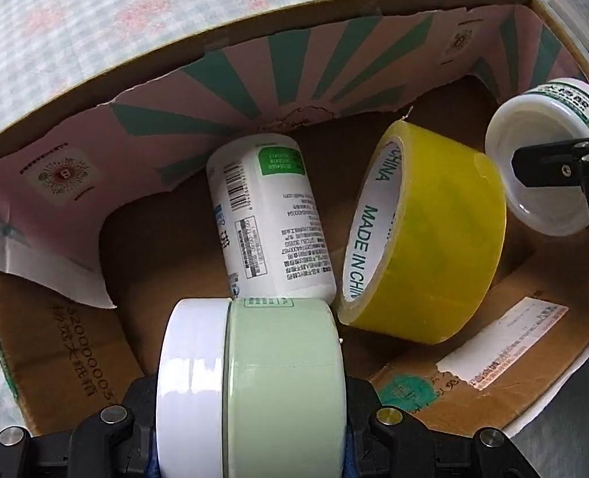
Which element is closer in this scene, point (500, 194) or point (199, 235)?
point (500, 194)

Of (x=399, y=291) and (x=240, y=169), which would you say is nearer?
(x=399, y=291)

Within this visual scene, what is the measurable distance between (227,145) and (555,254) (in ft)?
0.680

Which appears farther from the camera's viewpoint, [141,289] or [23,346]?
[141,289]

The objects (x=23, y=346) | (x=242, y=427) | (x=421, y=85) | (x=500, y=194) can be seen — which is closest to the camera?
(x=242, y=427)

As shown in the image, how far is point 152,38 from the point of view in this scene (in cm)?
21.7

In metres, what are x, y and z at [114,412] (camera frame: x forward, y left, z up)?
(0.071, 0.043, -0.043)

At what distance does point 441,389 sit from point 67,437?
0.135 m

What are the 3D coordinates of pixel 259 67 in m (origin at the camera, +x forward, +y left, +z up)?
(0.138, 0.013, 0.073)

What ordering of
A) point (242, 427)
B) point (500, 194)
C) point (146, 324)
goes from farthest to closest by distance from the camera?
point (146, 324) → point (500, 194) → point (242, 427)

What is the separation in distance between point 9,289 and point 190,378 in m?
0.081

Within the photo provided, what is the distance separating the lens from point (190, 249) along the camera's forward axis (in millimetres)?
188

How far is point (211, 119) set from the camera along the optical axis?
155 millimetres

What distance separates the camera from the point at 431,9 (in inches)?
5.41

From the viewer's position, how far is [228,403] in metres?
0.073

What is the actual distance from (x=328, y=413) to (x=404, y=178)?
0.080 m

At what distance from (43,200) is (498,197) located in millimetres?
192

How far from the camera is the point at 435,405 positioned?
0.399 ft

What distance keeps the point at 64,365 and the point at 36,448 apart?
5.8 cm

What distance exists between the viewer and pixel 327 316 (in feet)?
0.311

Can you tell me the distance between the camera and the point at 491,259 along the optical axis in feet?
0.387

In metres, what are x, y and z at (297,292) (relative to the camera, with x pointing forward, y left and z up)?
(0.149, -0.001, -0.022)

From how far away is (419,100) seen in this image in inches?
8.72
